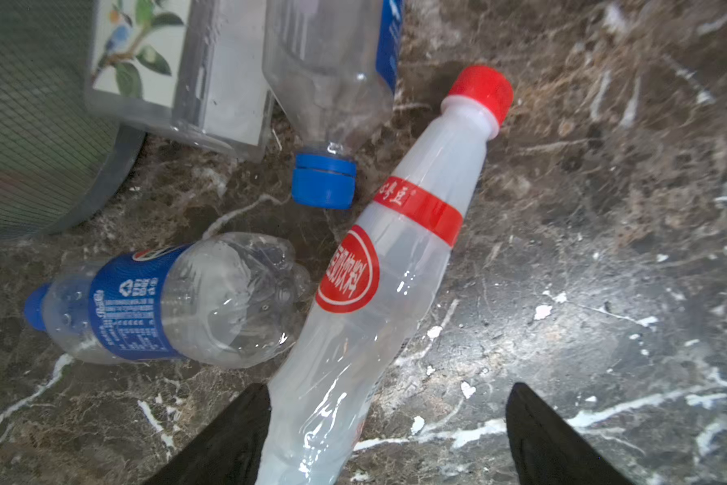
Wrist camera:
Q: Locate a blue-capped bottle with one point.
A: x=330, y=84
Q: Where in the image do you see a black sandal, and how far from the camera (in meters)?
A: I don't see any black sandal in this image.
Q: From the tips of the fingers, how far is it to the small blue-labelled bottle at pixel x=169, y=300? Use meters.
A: Around 0.100 m.
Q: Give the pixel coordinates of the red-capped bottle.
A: x=381, y=275
